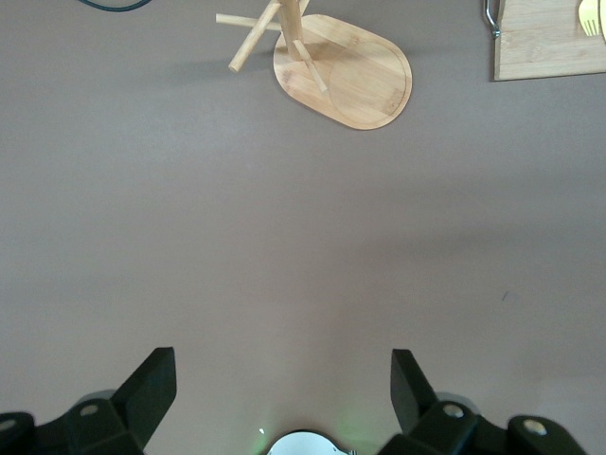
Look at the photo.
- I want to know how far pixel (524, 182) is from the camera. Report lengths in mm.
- Roughly 601 mm from the viewpoint.
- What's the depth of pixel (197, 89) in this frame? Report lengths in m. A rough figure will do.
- 0.58 m or so.
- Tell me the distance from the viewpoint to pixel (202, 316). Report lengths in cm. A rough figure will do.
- That's 66 cm.
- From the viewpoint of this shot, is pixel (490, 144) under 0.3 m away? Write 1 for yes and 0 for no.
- 0
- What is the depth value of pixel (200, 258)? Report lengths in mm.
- The camera is 641 mm from pixel (200, 258).
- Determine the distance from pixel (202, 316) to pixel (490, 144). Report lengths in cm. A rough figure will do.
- Around 57 cm.
